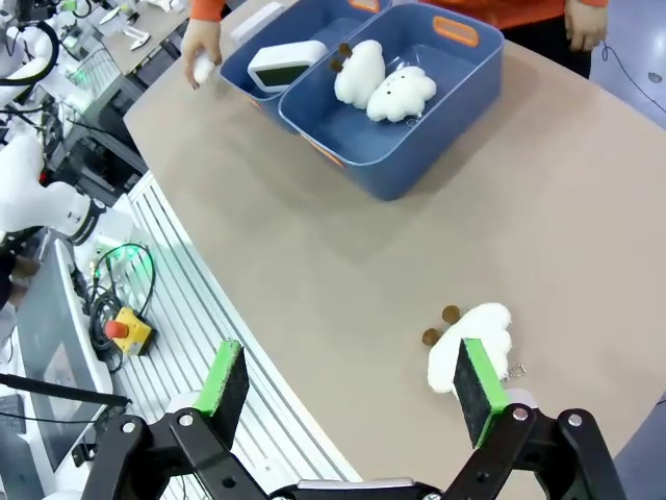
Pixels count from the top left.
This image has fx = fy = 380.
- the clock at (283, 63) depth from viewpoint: 537 mm
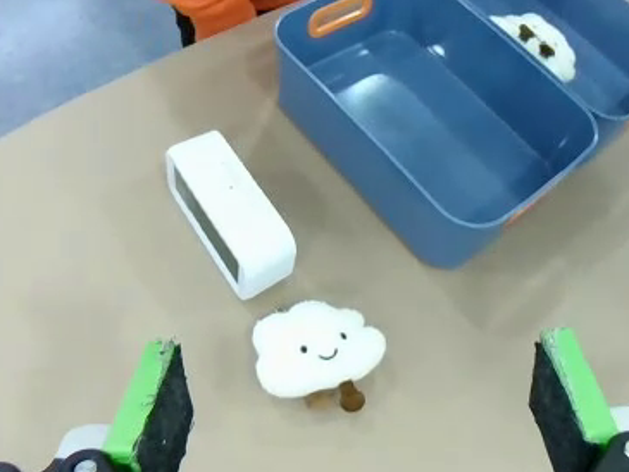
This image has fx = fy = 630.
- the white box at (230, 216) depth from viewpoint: 479 mm
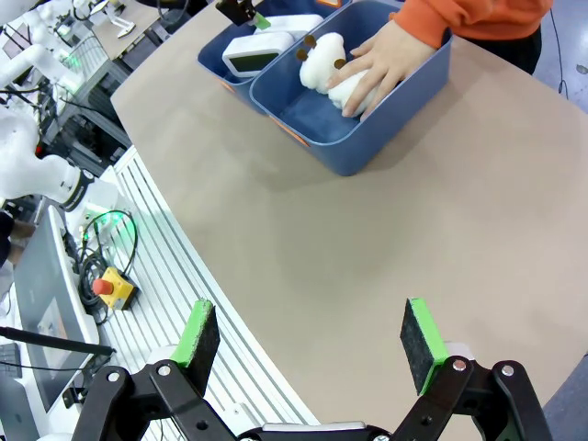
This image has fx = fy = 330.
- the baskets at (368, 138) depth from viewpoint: 410 mm
